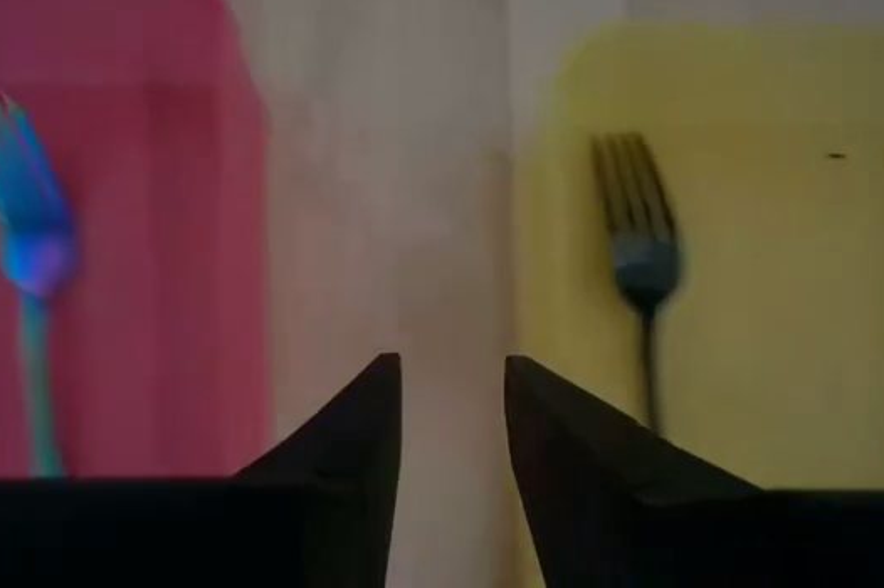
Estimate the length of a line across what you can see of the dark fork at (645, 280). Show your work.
Actual span ≈ 2.4 cm
Edge pixels: (618, 286), (679, 273)
Span in pixels = √((679 − 618)² + (286 − 273)²) = 62 px
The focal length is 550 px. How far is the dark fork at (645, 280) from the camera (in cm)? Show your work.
Depth = focal length × actual span ÷ span in pixels = 550 × 2.4 ÷ 62 = 21.3 cm
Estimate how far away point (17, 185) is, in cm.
19.9
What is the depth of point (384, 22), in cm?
21.2
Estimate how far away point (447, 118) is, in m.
0.214
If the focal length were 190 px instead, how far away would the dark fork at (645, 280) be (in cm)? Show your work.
Depth = focal length × actual span ÷ span in pixels = 190 × 2.4 ÷ 62 = 7.4 cm
